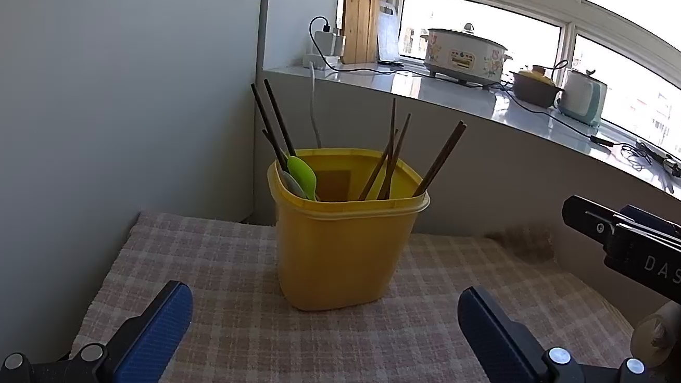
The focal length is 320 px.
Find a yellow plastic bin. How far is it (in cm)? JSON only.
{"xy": [339, 247], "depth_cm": 27.3}
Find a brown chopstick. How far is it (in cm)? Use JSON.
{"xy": [455, 137], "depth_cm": 24.2}
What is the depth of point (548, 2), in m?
0.764
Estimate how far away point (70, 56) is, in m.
0.250
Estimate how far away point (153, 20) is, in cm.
33.2
